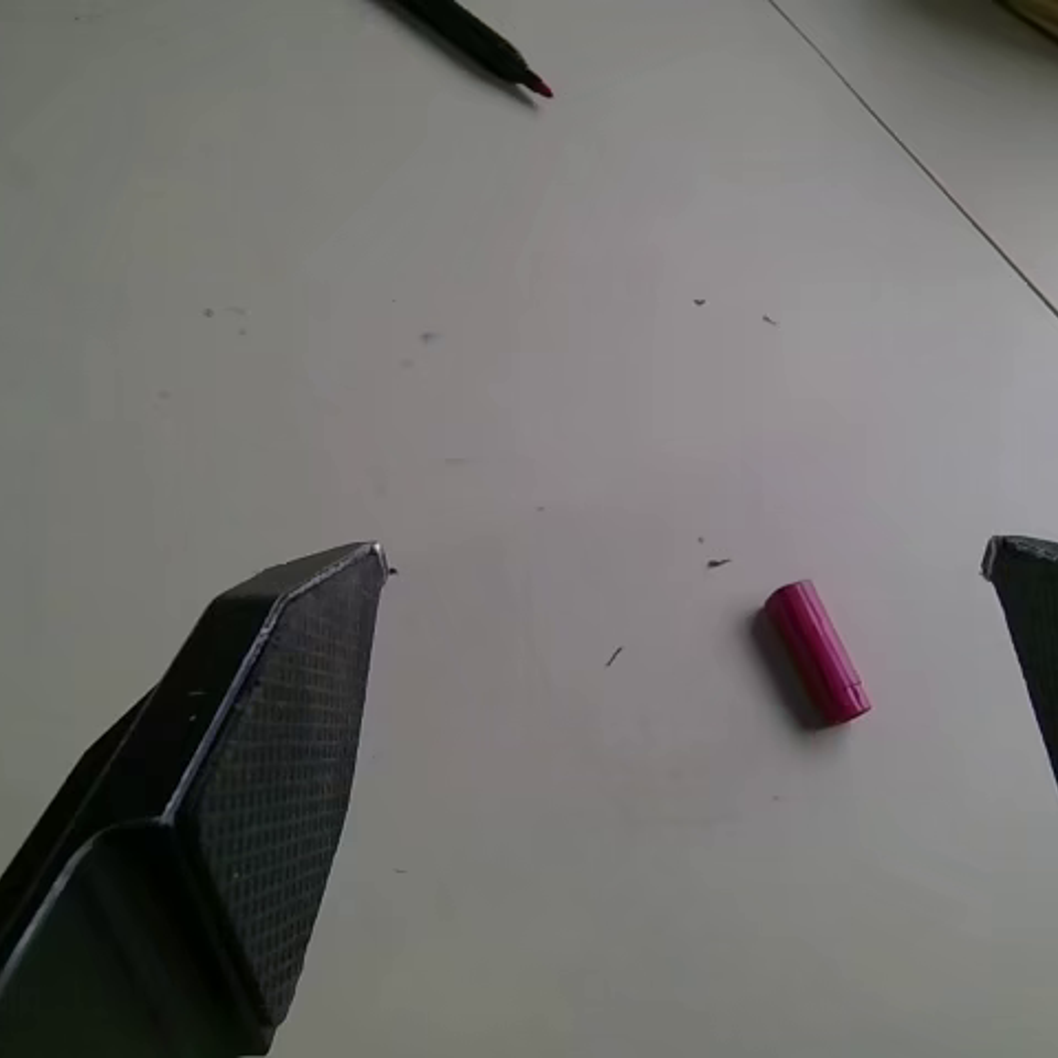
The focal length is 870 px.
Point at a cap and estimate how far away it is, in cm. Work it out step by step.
Pixel: (816, 649)
Edge pixels: (783, 586), (851, 719)
Size in pixels = √((851 − 783)² + (719 − 586)²) = 149 px
Real size ≈ 3.4 cm
Distance = focal length × real size / size in pixels = 870 × 3.4 / 149 = 19.9 cm
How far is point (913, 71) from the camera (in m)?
0.361
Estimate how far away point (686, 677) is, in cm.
20.2
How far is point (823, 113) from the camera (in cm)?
33.3
